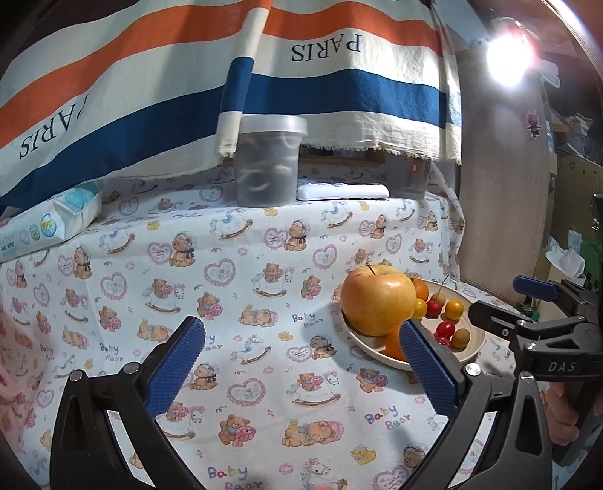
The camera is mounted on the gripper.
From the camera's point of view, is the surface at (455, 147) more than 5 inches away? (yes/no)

yes

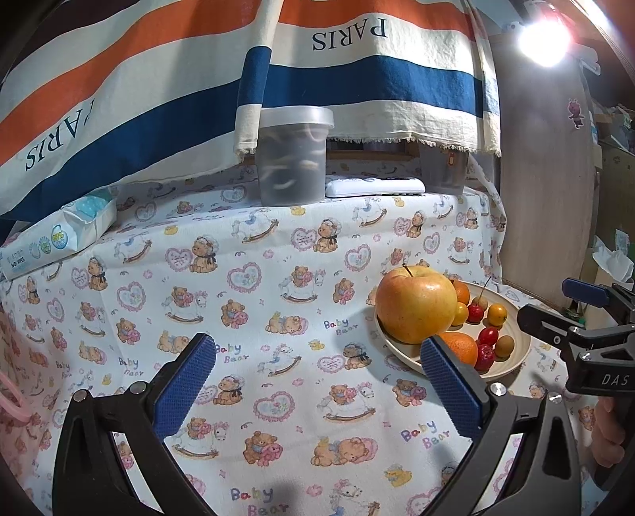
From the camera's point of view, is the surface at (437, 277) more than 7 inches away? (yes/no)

yes

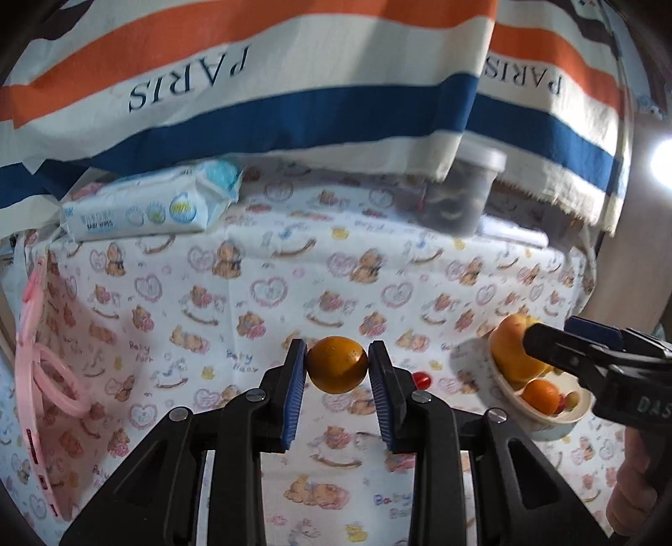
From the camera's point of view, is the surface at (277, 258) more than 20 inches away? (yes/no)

no

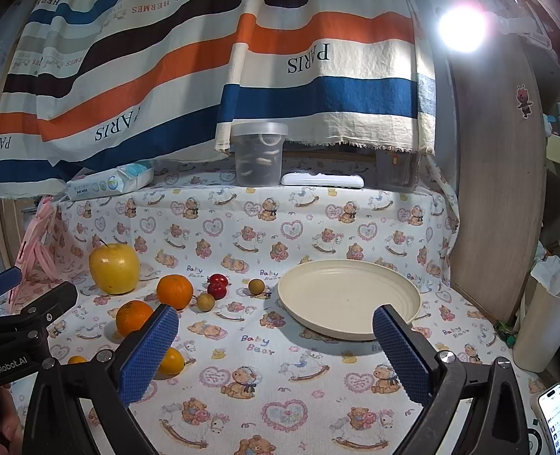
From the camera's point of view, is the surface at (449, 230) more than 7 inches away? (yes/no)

yes

